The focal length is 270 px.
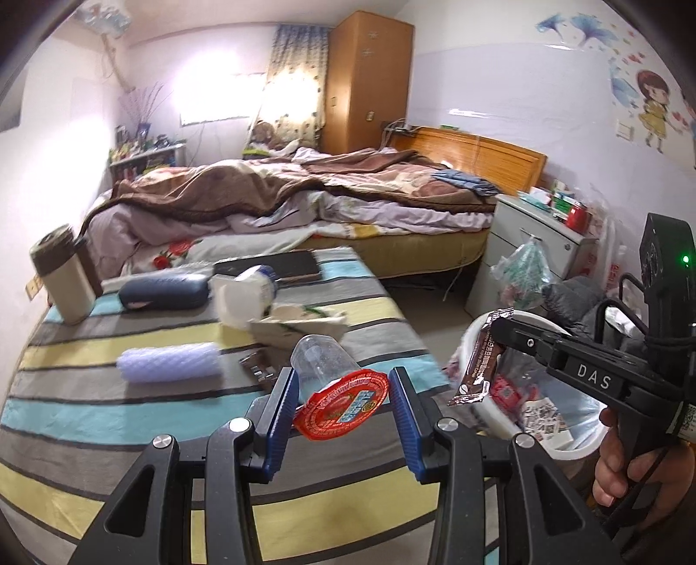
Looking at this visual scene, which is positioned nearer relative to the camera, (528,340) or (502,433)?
(528,340)

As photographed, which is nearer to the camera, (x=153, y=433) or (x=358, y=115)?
(x=153, y=433)

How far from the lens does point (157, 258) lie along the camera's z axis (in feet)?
2.041

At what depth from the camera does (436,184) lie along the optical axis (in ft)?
3.546

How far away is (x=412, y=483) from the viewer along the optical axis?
0.533 feet

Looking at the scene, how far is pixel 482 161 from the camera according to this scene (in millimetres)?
1244

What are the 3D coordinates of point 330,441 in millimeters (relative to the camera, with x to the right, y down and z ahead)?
(-11, 106, 188)

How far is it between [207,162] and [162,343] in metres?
2.715

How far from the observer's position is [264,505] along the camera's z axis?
0.463 ft

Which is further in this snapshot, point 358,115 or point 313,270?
point 358,115

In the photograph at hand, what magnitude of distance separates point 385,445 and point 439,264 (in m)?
0.895

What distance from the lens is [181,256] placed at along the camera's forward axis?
0.648m

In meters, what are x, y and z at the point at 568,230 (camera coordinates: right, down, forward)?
(0.751, -0.251, 0.642)

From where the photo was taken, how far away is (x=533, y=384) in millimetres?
313

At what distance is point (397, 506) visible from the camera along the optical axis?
0.147 m

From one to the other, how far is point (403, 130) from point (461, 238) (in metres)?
1.343

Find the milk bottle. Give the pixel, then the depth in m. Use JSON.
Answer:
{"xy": [244, 299], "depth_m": 0.264}

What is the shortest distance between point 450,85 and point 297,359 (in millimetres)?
2191
